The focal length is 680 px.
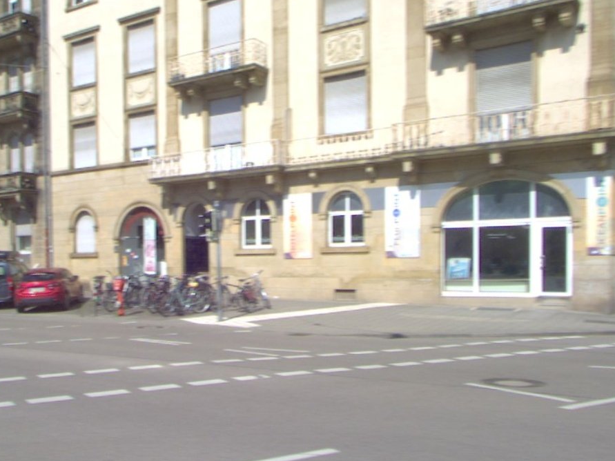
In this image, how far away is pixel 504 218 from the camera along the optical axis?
21.4m

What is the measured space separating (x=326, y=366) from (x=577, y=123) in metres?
12.0

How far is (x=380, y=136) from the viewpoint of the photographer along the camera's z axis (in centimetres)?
2312

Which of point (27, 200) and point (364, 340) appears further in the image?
point (27, 200)

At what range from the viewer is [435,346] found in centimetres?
1404

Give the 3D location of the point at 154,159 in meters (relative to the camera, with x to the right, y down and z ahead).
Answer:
(-6.41, -2.89, 28.06)

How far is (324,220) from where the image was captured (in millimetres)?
23942

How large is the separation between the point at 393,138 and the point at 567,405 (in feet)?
50.4

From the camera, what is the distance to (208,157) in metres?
26.5

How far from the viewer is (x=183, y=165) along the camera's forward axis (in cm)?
2599

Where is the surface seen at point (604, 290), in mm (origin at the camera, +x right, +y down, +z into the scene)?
(7956, 1602, 19813)

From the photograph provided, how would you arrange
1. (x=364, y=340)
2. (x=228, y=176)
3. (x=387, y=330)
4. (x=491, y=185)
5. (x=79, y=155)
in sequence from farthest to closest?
(x=79, y=155) > (x=228, y=176) > (x=491, y=185) > (x=387, y=330) > (x=364, y=340)

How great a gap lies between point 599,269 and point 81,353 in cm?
1447

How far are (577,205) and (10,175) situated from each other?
24.0m

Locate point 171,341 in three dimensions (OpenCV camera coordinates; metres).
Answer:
(-2.93, 2.30, 14.23)

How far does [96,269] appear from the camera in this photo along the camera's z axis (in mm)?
29321

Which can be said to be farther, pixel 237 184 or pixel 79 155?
pixel 79 155

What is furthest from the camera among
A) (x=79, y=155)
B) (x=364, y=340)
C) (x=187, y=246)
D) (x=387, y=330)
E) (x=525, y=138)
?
(x=79, y=155)

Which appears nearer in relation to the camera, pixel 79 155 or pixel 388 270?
pixel 388 270

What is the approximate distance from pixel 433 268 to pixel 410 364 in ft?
37.4

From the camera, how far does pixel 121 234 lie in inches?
1130

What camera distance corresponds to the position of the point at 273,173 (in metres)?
24.0

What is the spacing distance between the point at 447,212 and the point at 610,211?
4420 mm
